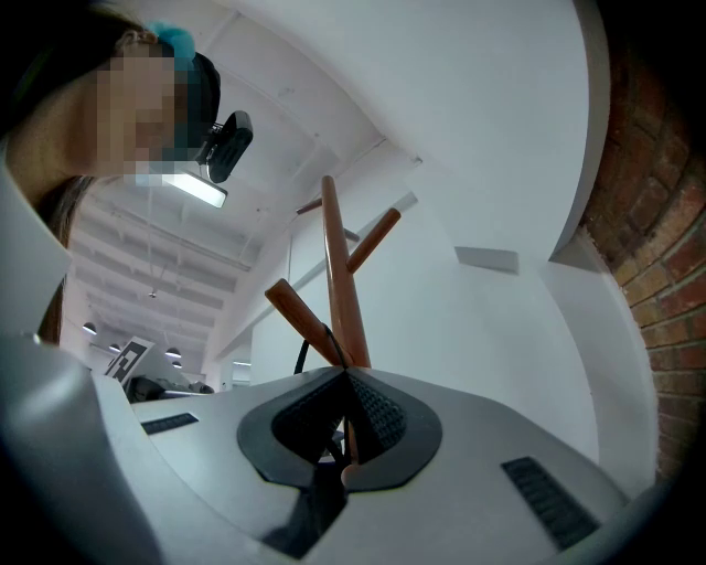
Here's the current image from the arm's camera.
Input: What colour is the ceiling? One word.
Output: White
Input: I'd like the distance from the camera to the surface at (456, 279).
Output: 60.1 centimeters
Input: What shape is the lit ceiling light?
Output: The lit ceiling light is a long rectangle.
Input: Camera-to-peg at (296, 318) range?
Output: 11.7 centimeters
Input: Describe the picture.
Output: A wide-angle view looks up past a grey device with black parts at a wooden stand with angled pegs, with a person wearing head-mounted gear on the left, a white ceiling above and a brick wall on the right.
